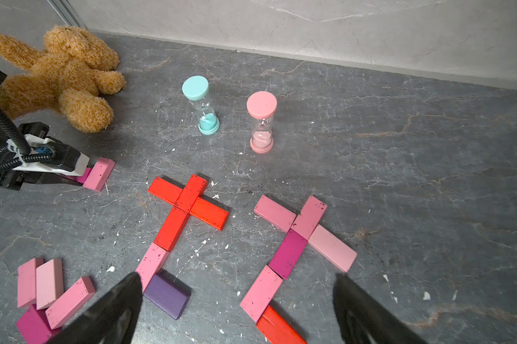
Q: in gripper-cam coordinates, is the pink hourglass timer at (260, 103) an up move or a down move? Answer in a sentence.
A: Going by the hand-eye camera, the hand must shift toward the pink hourglass timer at (260, 103) up.
Q: To reach the pink block at (71, 301), how far do I go left or right, up or down, forward or back (m)? Answer in a sentence.
A: For the tool tip to get to the pink block at (71, 301), move it 0.250 metres to the left, 0.199 metres down and 0.110 metres forward.
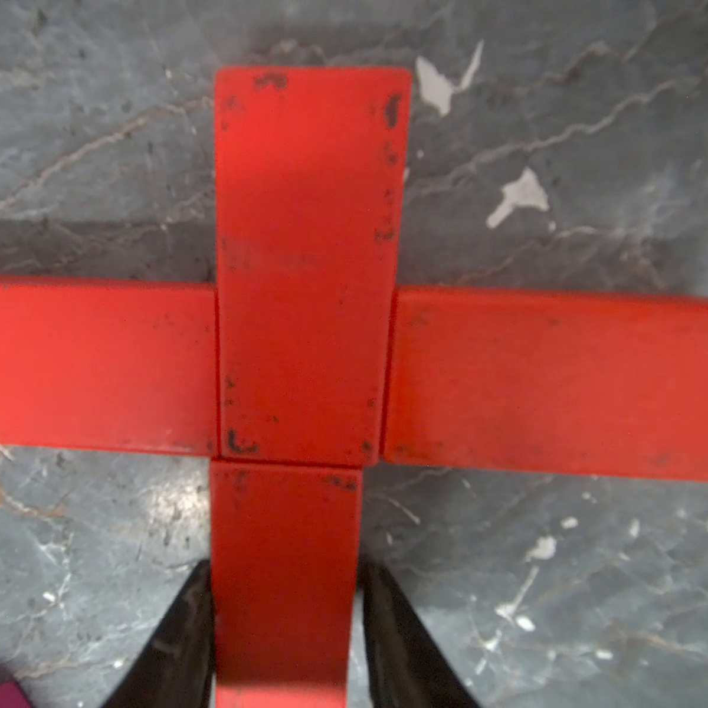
Q: in gripper-cam coordinates, is the red block at (538, 382) an up move or a down move? Answer in a sentence.
A: Going by the hand-eye camera, the hand must shift toward the red block at (538, 382) up.
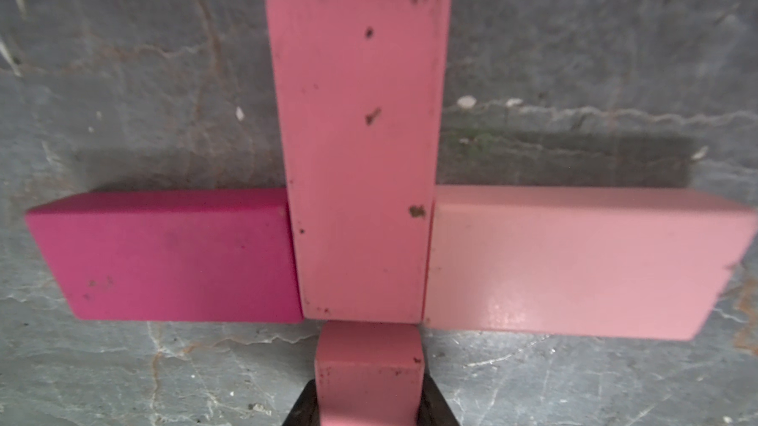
Q: in gripper-cam coordinates, is the pale pink block at (357, 51) an up move or a down move? Answer in a sentence.
A: Going by the hand-eye camera, the hand must shift toward the pale pink block at (357, 51) up.
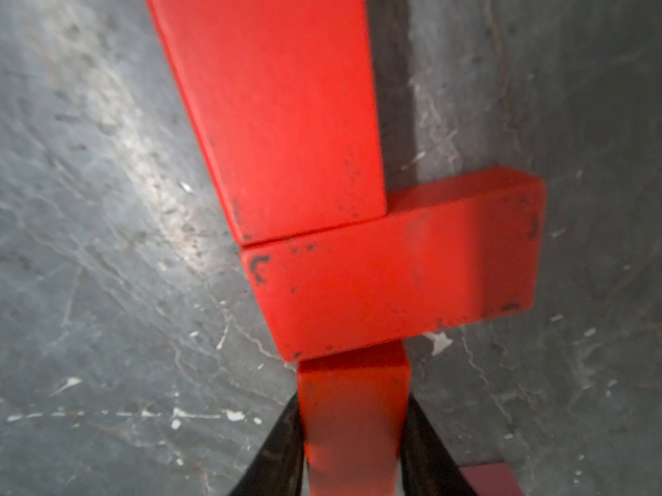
Q: in gripper-cam coordinates, is the longer red block at (353, 386) an up move or a down move? Answer in a sentence.
A: Going by the hand-eye camera, the hand must shift toward the longer red block at (353, 386) up.
